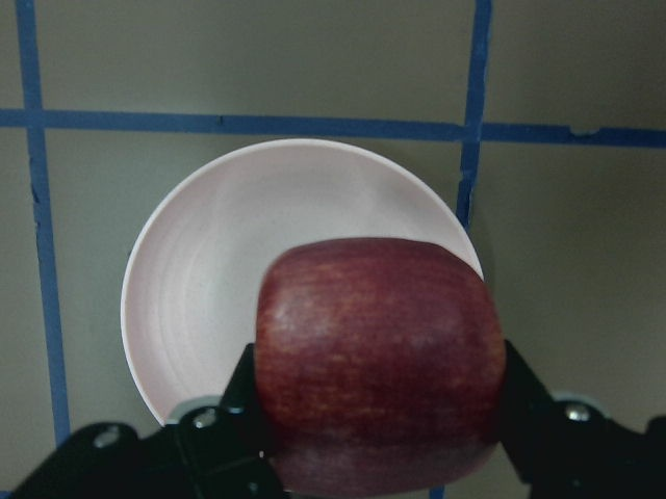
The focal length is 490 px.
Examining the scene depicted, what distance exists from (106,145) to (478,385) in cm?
23.7

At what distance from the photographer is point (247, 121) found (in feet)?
0.872

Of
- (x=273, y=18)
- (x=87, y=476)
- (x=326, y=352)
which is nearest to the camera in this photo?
(x=87, y=476)

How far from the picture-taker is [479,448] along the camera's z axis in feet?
0.414

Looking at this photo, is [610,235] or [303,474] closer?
[303,474]

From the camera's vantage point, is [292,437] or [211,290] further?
[211,290]

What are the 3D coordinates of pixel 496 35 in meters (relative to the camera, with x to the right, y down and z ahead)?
(0.082, -0.113, 0.258)

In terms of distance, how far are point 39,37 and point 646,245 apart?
356 millimetres

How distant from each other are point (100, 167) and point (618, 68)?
0.948 ft

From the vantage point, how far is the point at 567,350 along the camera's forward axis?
0.296 metres

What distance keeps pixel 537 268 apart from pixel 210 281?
19.0cm

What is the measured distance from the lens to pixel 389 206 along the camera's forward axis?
0.262 metres

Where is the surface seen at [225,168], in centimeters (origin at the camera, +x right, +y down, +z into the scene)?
(-5.9, -4.0, 24.7)

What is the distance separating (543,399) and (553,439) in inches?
0.52

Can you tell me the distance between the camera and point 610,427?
0.339ft

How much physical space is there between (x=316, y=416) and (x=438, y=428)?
1.18 inches

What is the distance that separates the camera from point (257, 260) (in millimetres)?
277

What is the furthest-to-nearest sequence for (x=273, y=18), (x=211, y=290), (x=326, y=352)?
1. (x=211, y=290)
2. (x=273, y=18)
3. (x=326, y=352)

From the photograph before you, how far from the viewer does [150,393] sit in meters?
0.270

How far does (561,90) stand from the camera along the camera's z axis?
0.867 feet

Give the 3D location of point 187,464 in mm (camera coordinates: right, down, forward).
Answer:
(-30, 43, 96)

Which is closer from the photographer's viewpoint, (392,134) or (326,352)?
(326,352)

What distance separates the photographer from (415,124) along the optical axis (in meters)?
0.267
